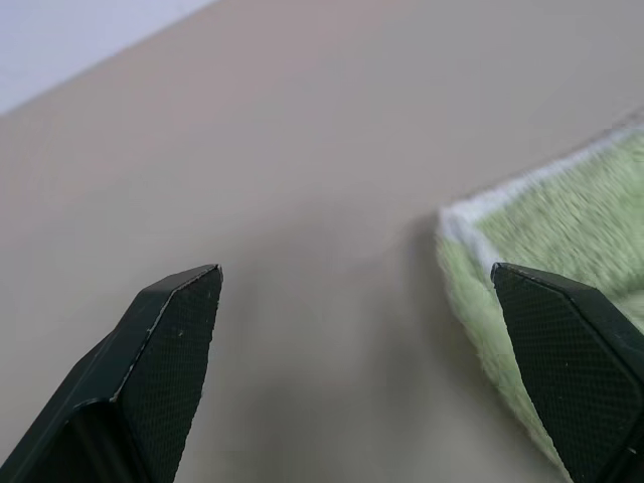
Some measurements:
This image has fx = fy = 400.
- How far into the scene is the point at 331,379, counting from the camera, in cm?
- ~12.8 centimeters
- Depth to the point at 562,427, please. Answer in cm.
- ~7.3 centimeters
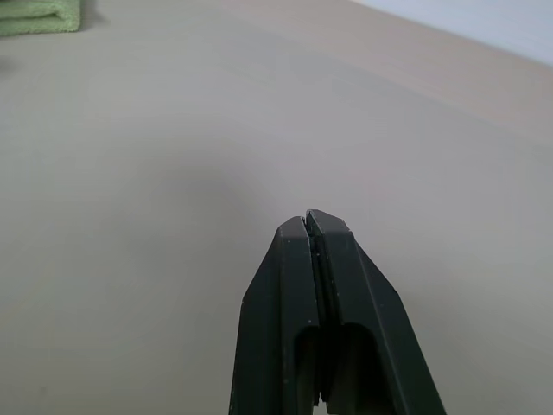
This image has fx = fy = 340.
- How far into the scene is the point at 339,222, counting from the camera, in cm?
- ~8.1 centimeters
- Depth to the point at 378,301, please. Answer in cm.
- ~6.3 centimeters
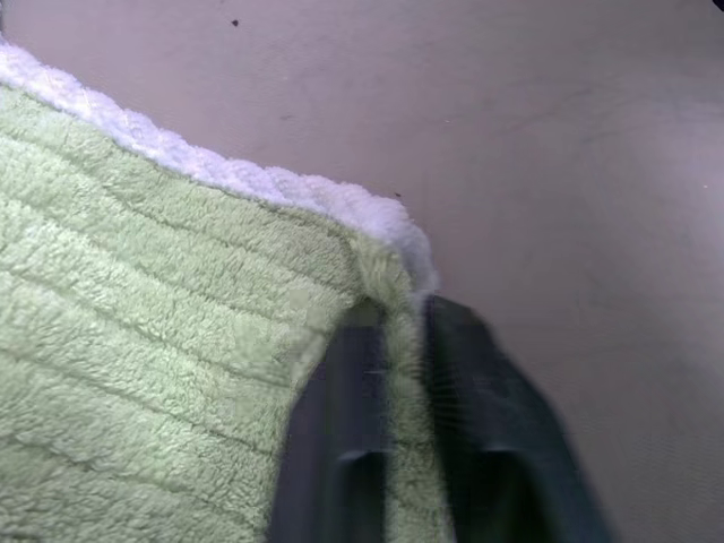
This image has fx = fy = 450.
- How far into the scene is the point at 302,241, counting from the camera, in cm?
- ~9.5 centimeters
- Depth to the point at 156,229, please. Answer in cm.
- ~9.3 centimeters
